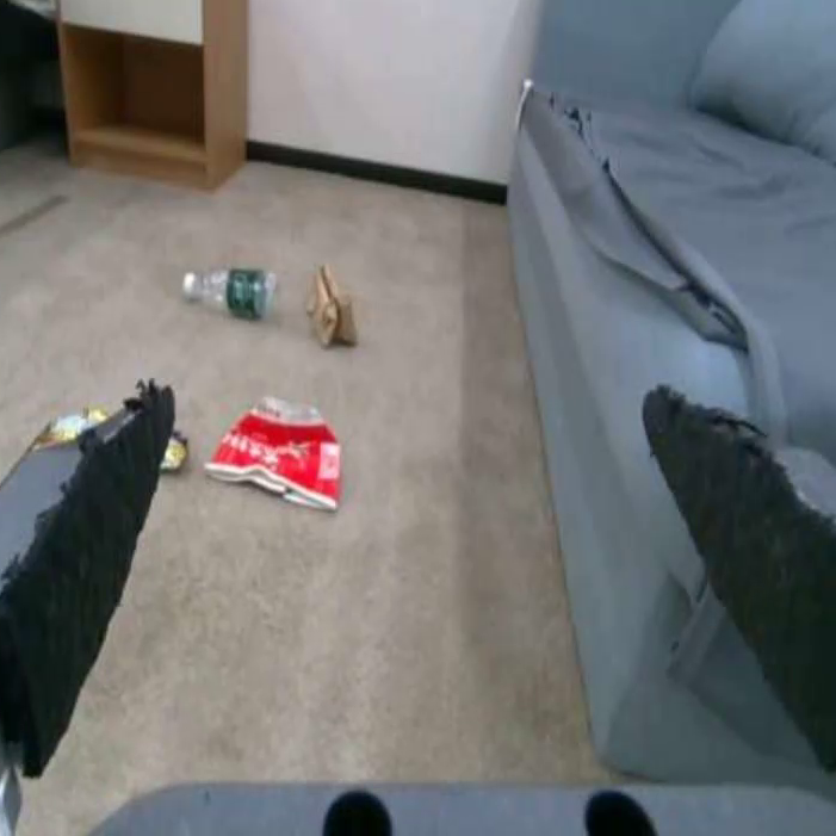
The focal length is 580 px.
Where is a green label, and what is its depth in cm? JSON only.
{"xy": [246, 283], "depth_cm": 101.7}
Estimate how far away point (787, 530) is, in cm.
8.6
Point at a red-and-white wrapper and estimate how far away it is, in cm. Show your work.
Position in the image: (282, 450)
Edges: (228, 432), (340, 466)
Size in the image = sqrt((340 - 228)^2 + (466 - 432)^2) = 117 px
Actual size: about 15.1 cm
Depth = focal length * actual size / size in the image = 580 * 15.1 / 117 = 74.9 cm
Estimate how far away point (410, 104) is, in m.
1.725
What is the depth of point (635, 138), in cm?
83.3
